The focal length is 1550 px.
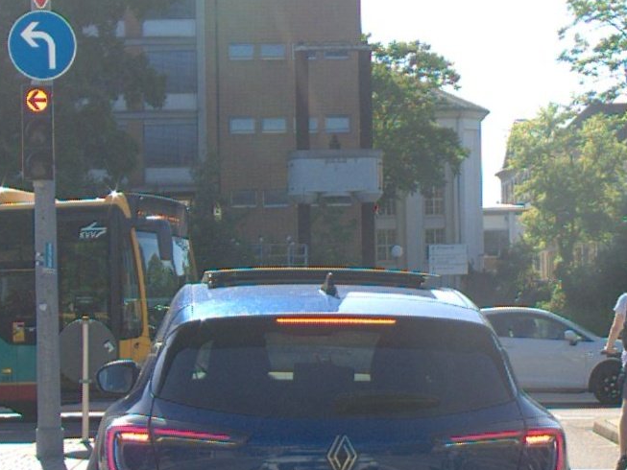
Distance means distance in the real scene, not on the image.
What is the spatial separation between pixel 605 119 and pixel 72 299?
184 ft

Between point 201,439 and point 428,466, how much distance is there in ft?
2.36

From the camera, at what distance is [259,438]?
487cm

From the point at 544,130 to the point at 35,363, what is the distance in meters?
60.0

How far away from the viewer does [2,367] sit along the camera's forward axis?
68.4 ft

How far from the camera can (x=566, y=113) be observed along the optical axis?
69.8 meters

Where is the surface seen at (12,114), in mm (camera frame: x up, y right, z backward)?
(4002, -10476, -54186)

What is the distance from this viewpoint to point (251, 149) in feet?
262

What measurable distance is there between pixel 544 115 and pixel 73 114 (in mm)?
32620

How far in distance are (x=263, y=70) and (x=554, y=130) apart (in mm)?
15159

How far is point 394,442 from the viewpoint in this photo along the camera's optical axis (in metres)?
4.84

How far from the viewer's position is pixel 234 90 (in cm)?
7986

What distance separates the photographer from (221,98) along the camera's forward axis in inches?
3141

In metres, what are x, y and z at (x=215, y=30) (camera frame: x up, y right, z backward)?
(10.01, -5.04, -79.98)

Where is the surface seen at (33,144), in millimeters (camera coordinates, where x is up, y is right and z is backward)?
(2950, -9621, -53342)

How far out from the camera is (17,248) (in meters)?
23.4

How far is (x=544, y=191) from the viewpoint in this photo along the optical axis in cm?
7979
